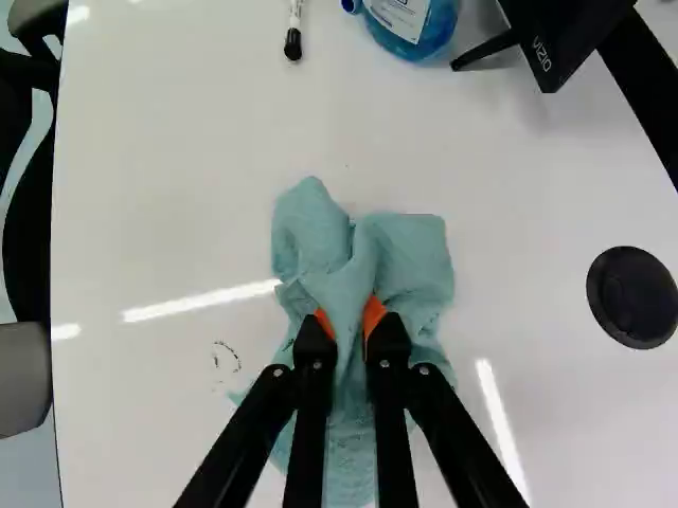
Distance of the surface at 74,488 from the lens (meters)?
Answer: approximately 0.184 meters
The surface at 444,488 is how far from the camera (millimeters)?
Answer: approximately 186 millimeters
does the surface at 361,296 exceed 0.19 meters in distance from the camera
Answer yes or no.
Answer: no
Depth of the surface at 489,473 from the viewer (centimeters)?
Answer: approximately 8.2 centimeters
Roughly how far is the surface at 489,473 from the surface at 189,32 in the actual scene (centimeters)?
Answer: approximately 44.6 centimeters
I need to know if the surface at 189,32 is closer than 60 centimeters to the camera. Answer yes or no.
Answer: yes
